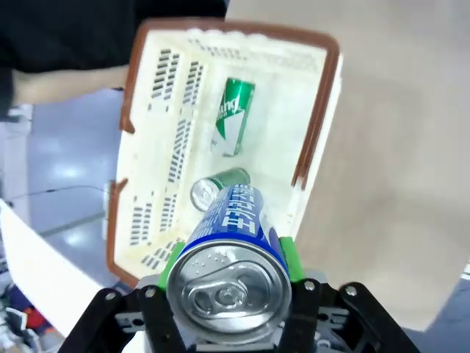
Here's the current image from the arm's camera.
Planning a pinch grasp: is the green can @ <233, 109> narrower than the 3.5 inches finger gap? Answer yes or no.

yes

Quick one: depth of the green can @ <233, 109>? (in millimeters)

That's 429 millimeters.

